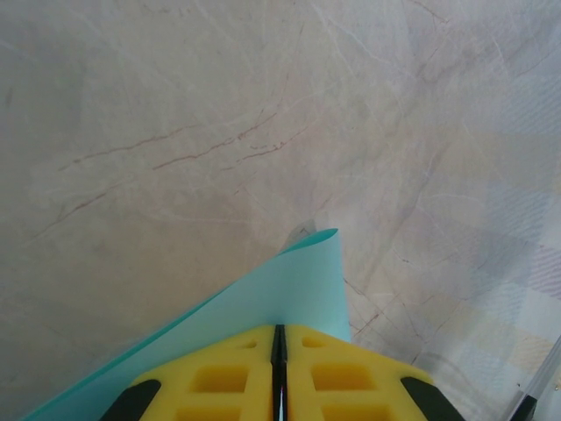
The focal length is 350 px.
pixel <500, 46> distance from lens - 134 mm.
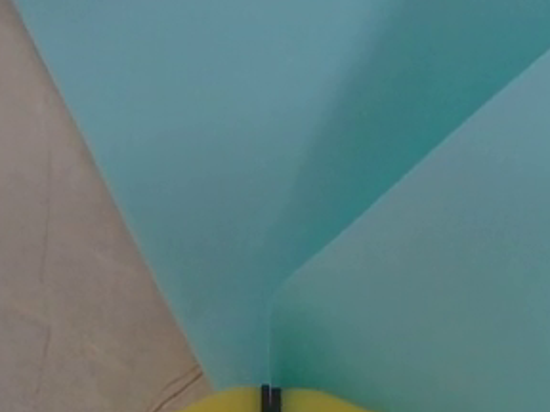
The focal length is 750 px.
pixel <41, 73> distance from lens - 102 mm.
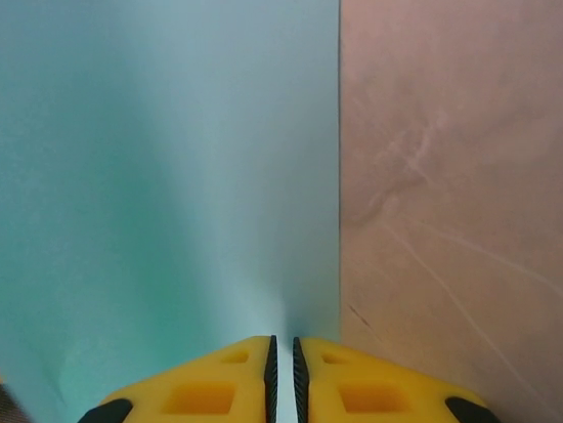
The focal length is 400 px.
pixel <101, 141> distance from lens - 98 mm.
